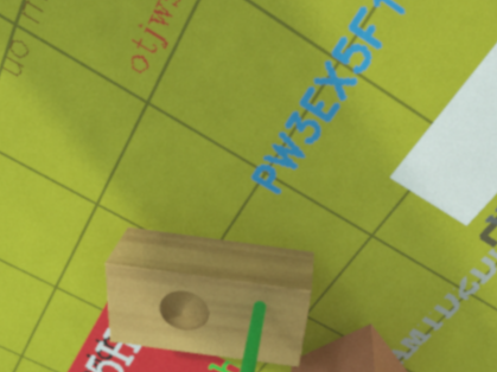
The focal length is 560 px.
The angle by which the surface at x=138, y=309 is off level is 0 degrees.
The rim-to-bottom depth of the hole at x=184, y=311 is 0.7 centimetres.
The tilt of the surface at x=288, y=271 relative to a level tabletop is 90 degrees.
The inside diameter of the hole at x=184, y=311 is 1.6 centimetres.
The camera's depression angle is 63 degrees.
